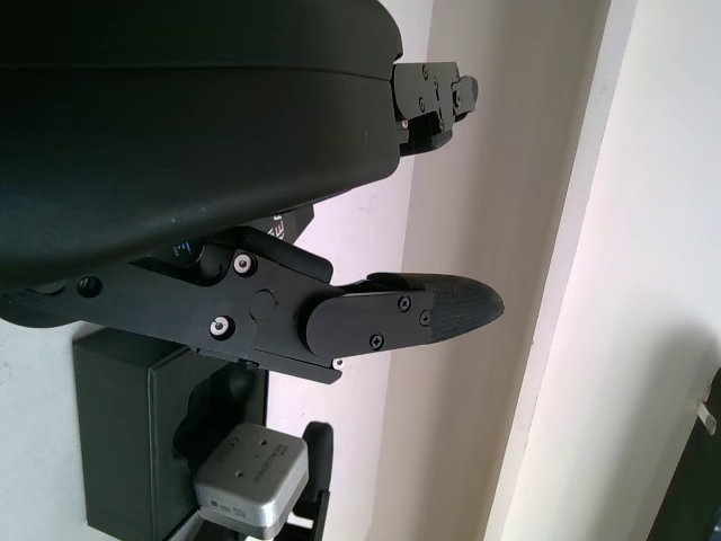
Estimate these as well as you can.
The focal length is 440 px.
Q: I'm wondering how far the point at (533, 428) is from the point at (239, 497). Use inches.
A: Approximately 26.7 inches.
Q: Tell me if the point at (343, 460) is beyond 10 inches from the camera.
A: yes
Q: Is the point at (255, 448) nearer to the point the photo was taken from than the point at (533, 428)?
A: yes
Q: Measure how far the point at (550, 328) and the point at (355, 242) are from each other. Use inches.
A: They're about 13.4 inches apart.
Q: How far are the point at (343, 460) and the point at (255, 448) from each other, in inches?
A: About 14.7 inches, straight-line.
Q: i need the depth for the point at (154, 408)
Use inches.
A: Maybe 6.0 inches.
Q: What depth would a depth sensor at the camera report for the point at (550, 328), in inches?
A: The point at (550, 328) sits about 24.3 inches away.
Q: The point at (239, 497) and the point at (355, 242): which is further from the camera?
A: The point at (355, 242) is the farther one.
